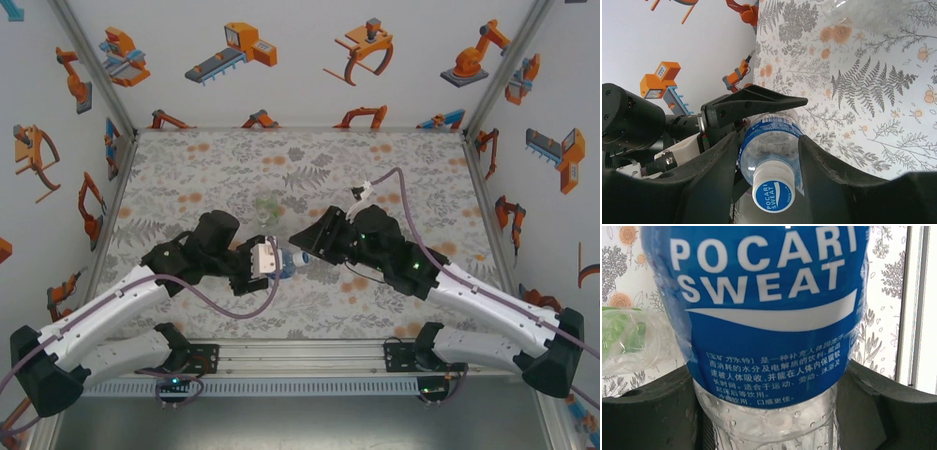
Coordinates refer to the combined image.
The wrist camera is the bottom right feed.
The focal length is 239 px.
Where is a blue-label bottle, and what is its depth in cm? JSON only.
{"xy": [765, 294], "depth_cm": 5.4}
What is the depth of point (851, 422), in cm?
9.3
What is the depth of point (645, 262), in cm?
33.6
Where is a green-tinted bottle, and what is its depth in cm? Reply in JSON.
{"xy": [612, 337], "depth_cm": 20.4}
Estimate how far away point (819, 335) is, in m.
0.063
